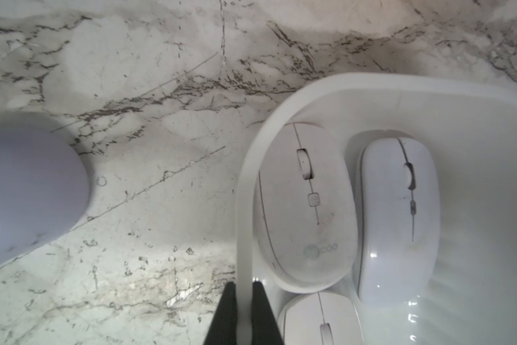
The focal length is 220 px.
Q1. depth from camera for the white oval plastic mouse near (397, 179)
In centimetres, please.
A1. ~12.8 centimetres

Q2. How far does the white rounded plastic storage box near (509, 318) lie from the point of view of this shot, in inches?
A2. ~5.2 inches

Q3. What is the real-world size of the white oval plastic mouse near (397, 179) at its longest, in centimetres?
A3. ~9.6 centimetres

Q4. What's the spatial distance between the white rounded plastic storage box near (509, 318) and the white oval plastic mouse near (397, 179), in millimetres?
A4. ~103 millimetres

